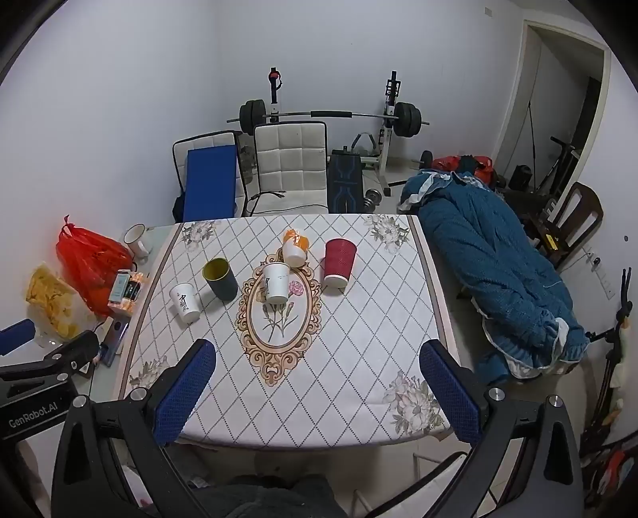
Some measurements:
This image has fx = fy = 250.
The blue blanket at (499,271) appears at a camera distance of 105.8 centimetres.
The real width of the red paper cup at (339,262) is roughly 7.8 centimetres.
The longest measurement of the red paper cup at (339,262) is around 13.5 centimetres.
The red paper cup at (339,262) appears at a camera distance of 62.8 centimetres.
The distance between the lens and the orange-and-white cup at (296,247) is 65.8 centimetres.
